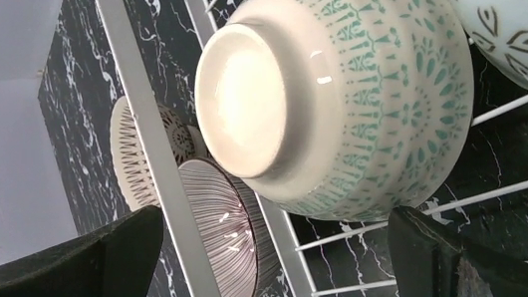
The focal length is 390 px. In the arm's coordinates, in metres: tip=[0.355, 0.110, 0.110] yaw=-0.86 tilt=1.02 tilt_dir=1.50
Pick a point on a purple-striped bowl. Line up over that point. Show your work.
Purple-striped bowl: pixel (232, 229)
Going straight down, the gripper lands at: (283, 210)
Gap right in the picture ≈ -0.144 m
Gap up in the picture ≈ -0.072 m
Picture right, in the arm's axes = (cos(yaw), sin(yaw)) = (cos(-0.86), sin(-0.86)) = (0.652, -0.758)
Picture up, in the arm's axes = (-sin(yaw), cos(yaw)) = (0.758, 0.652)
Move = gap right × picture right + gap up × picture up = -0.144 × (0.652, -0.758) + (-0.072) × (0.758, 0.652) = (-0.148, 0.062) m
Target = tip + move = (0.355, 0.110) + (-0.148, 0.062) = (0.207, 0.172) m
Distance to move = √((-0.148)² + 0.062²) = 0.160 m
Lined up to begin with (within 0.02 m)? 0.160 ≥ 0.02, so no
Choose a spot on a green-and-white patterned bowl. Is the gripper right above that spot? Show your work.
Green-and-white patterned bowl: pixel (334, 81)
Going straight down, the gripper lands at: (283, 210)
Gap right in the picture ≈ 0.028 m
Gap up in the picture ≈ 0.049 m
Picture right, in the arm's axes = (cos(yaw), sin(yaw)) = (cos(-0.86), sin(-0.86)) = (0.652, -0.758)
Picture up, in the arm's axes = (-sin(yaw), cos(yaw)) = (0.758, 0.652)
Move = gap right × picture right + gap up × picture up = 0.028 × (0.652, -0.758) + 0.049 × (0.758, 0.652) = (0.055, 0.011) m
Target = tip + move = (0.355, 0.110) + (0.055, 0.011) = (0.410, 0.121) m
Distance to move = √(0.055² + 0.011²) = 0.056 m
Lined up (within 0.02 m)? 0.056 ≥ 0.02, so no
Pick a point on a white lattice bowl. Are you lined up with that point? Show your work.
White lattice bowl: pixel (132, 174)
Going straight down, the gripper lands at: (283, 210)
Gap right in the picture ≈ -0.269 m
Gap up in the picture ≈ -0.046 m, ignoring height (the point only appears above the landing spot because of the viewpoint)
Picture right, in the arm's axes = (cos(yaw), sin(yaw)) = (cos(-0.86), sin(-0.86)) = (0.652, -0.758)
Picture up, in the arm's axes = (-sin(yaw), cos(yaw)) = (0.758, 0.652)
Move = gap right × picture right + gap up × picture up = -0.269 × (0.652, -0.758) + (-0.046) × (0.758, 0.652) = (-0.210, 0.174) m
Target = tip + move = (0.355, 0.110) + (-0.210, 0.174) = (0.145, 0.284) m
Distance to move = √((-0.210)² + 0.174²) = 0.273 m
Lined up (within 0.02 m)? 0.273 ≥ 0.02, so no
